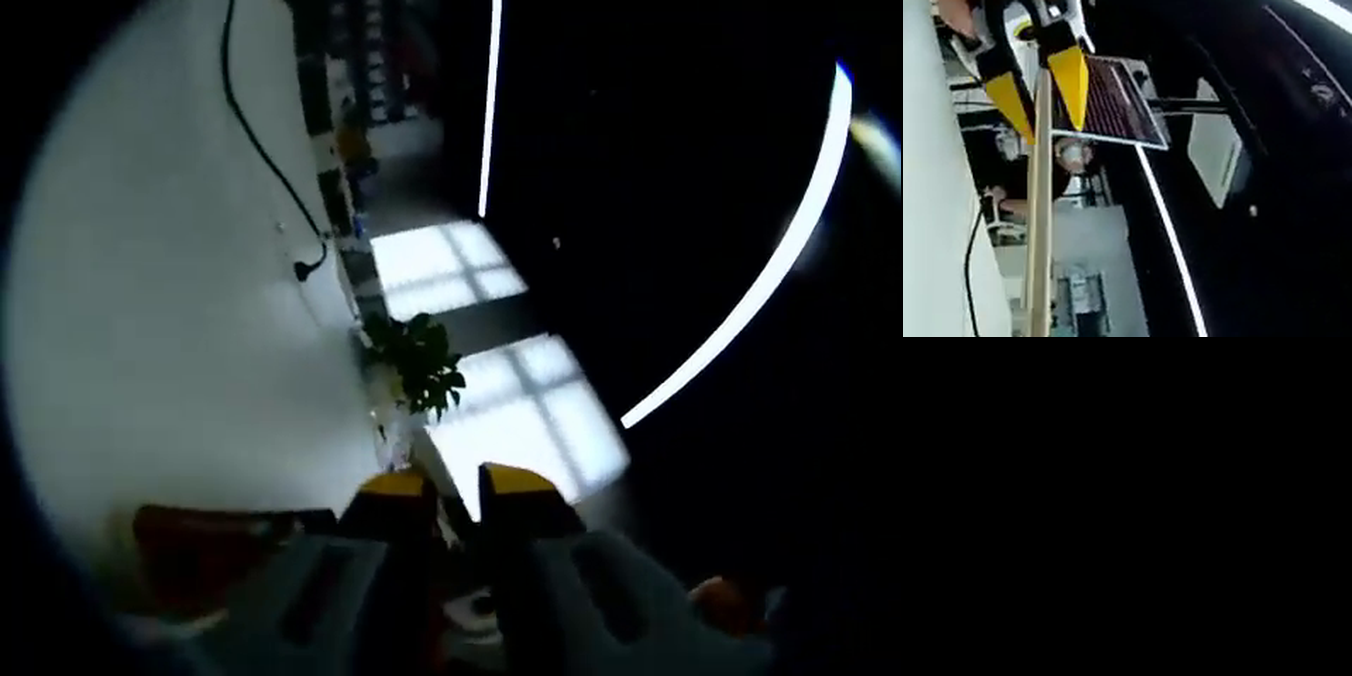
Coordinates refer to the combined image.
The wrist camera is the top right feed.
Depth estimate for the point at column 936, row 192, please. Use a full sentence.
The distance from the camera to the point at column 936, row 192 is 403 mm.
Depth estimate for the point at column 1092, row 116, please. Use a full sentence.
The distance from the camera to the point at column 1092, row 116 is 643 mm.
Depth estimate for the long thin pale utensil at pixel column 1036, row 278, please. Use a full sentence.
The distance from the camera to the long thin pale utensil at pixel column 1036, row 278 is 118 mm.
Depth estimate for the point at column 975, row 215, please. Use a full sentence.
The distance from the camera to the point at column 975, row 215 is 640 mm.
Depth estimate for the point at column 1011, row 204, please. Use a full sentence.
The distance from the camera to the point at column 1011, row 204 is 2146 mm.
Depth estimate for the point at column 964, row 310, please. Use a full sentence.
The distance from the camera to the point at column 964, row 310 is 473 mm.
